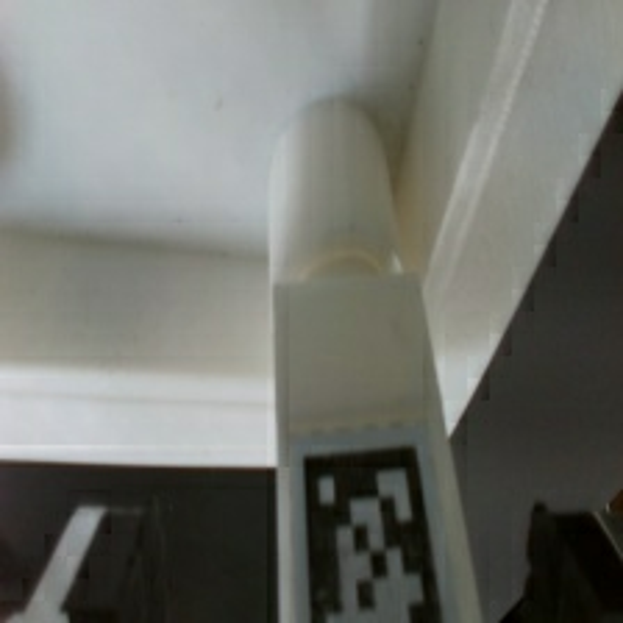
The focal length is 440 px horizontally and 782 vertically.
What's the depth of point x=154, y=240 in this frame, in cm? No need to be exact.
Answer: around 13 cm
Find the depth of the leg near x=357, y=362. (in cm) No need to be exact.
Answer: around 8 cm
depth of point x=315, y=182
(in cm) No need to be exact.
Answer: around 10 cm
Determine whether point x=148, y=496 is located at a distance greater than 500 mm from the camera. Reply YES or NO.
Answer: NO
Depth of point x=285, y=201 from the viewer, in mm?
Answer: around 107 mm
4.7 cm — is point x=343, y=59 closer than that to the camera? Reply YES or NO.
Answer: NO
